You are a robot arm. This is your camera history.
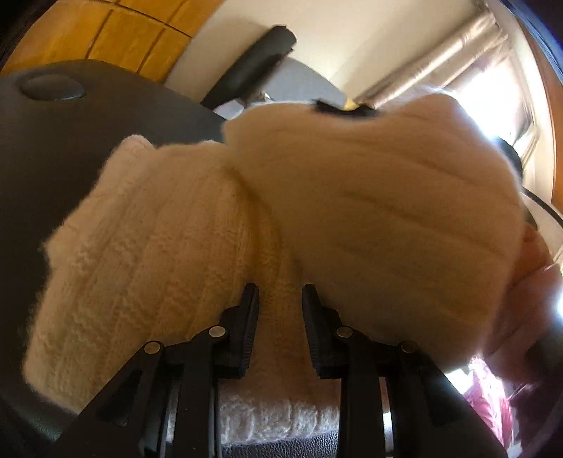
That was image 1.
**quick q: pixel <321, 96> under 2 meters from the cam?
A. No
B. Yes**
B

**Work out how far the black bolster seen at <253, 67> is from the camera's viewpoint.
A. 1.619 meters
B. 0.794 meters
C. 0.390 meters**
B

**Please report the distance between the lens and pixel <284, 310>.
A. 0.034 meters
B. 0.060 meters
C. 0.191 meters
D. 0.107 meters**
D

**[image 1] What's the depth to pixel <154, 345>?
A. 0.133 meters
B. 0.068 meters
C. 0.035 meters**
B

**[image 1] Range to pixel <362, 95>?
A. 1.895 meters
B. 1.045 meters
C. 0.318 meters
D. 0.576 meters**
B

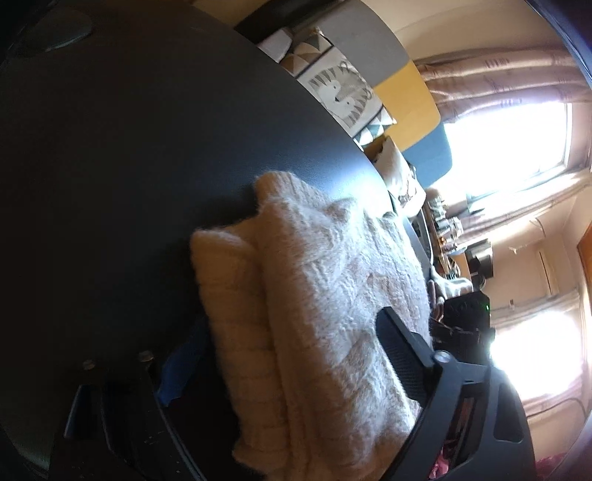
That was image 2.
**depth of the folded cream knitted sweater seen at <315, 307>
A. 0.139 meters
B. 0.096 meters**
B

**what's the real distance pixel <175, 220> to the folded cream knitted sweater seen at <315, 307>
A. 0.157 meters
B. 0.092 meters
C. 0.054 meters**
B

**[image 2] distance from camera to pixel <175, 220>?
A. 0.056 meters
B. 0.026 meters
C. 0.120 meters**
C

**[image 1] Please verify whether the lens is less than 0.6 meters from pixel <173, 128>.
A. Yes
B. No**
A

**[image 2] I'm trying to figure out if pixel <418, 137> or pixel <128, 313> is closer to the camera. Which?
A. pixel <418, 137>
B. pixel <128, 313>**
B

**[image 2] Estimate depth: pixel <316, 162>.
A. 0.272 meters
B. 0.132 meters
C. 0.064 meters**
A

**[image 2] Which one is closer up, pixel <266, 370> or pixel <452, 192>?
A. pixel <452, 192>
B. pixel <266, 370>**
B

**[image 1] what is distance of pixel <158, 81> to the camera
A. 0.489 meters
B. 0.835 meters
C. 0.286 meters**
B

